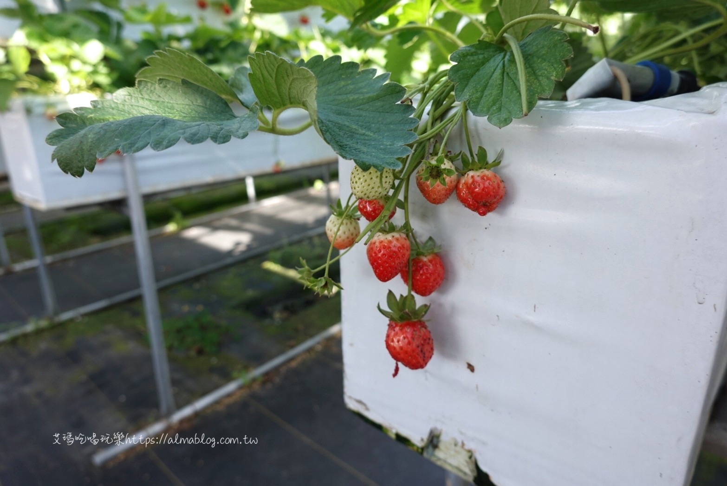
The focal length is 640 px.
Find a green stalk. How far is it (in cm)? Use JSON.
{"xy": [545, 18], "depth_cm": 28.8}
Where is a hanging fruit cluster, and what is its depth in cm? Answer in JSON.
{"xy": [403, 237], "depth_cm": 33.3}
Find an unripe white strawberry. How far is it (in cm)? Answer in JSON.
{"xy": [371, 182], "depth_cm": 31.1}
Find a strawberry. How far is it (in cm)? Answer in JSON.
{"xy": [407, 332], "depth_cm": 34.7}
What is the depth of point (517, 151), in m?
0.311
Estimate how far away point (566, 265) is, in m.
0.308
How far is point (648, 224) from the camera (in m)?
0.280
